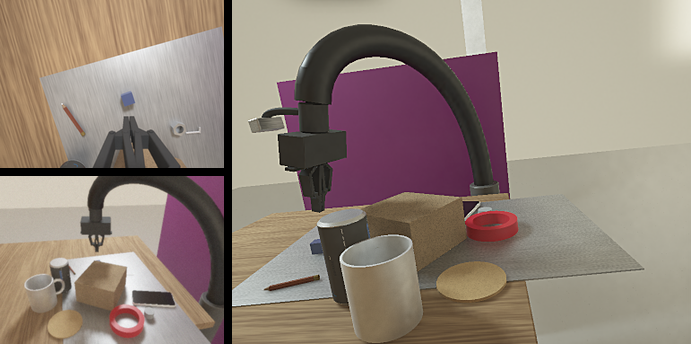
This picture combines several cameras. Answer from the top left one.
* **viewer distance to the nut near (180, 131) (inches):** 9.3
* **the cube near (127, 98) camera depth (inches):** 8.9
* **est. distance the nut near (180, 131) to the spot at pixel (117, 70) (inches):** 7.5
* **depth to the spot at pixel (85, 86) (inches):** 10.1
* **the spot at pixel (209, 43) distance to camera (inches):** 9.0
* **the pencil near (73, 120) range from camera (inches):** 10.0
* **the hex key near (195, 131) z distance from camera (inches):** 9.3
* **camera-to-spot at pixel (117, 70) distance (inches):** 9.8
